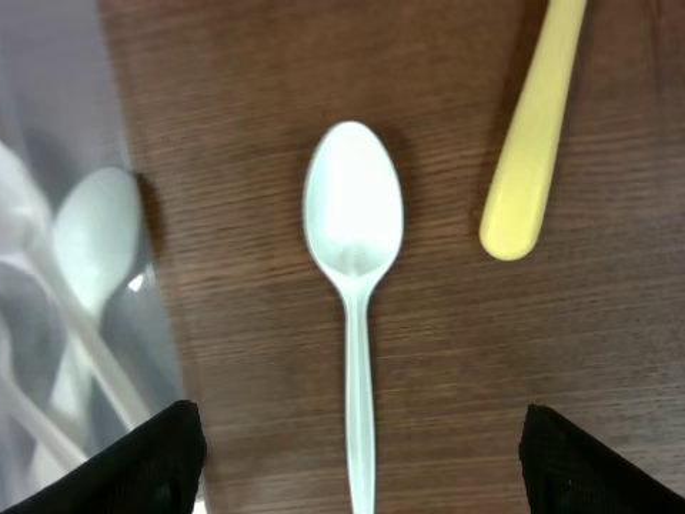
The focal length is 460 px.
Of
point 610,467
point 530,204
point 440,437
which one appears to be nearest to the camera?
point 610,467

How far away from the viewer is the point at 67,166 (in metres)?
0.195

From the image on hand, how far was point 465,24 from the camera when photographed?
0.570 feet

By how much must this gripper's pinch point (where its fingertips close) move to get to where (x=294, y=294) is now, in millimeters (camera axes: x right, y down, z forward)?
(-23, -19, 96)

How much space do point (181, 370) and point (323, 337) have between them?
2.47 inches

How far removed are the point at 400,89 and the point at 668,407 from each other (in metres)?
0.167

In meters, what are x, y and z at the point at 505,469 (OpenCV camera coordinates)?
(0.068, 0.088, 0.189)

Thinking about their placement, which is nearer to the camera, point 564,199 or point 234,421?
point 564,199

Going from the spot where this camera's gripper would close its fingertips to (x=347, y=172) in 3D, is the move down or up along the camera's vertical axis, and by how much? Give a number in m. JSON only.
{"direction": "up", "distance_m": 0.066}

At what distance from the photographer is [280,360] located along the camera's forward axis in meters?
0.195

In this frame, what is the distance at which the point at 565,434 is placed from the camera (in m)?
0.076

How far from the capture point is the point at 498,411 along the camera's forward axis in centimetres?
18.7

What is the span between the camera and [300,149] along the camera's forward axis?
0.607 feet

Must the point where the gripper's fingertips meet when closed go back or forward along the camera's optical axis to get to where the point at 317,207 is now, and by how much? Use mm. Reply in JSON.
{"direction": "forward", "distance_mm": 82}

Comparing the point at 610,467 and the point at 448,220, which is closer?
the point at 610,467

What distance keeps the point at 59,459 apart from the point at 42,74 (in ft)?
0.536

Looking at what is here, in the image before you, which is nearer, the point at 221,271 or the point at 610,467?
the point at 610,467

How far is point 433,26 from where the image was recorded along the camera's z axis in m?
0.175

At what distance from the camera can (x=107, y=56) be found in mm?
189

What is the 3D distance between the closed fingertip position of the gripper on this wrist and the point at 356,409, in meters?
0.102

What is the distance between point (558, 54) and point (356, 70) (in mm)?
74

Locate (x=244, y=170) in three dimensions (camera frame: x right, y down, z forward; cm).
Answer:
(-3.9, -3.5, 18.8)

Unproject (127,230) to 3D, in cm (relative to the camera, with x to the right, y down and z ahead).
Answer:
(-8.4, -1.0, 18.5)

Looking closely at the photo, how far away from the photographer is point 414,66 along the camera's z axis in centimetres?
17.7

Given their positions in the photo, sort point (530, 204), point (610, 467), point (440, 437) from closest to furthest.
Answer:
point (610, 467), point (530, 204), point (440, 437)

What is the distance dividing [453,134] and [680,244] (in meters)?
0.098

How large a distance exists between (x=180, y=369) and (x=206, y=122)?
104 mm
